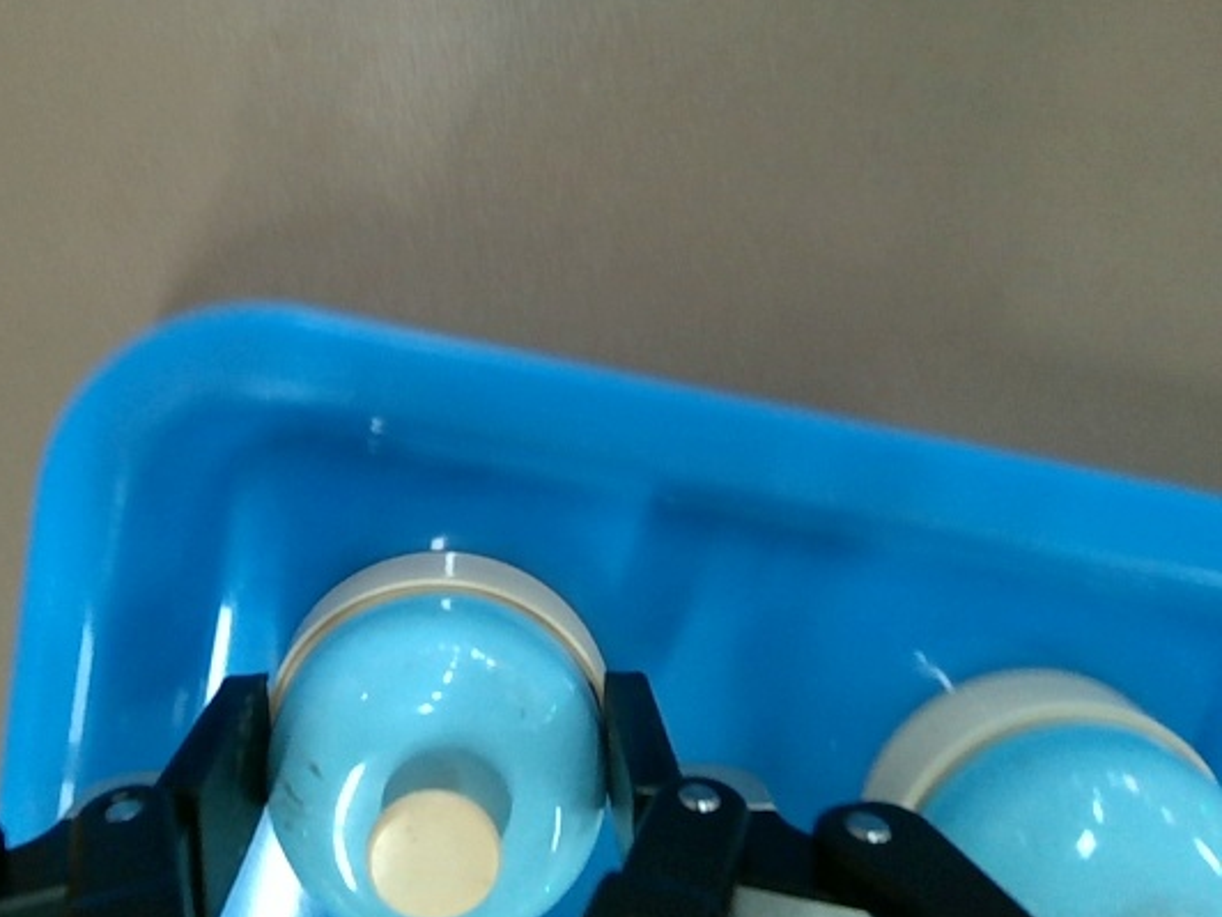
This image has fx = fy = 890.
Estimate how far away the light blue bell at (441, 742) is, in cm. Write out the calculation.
True size ~ 5.3 cm
Opposite edges: (272, 742), (602, 742)
Apparent size = 602 - 272 = 330 px
Distance from the camera = focal length * true size / apparent size = 890 * 5.3 / 330 = 14.3 cm
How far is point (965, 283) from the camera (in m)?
0.163
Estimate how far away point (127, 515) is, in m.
0.138
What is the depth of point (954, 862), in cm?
9.8
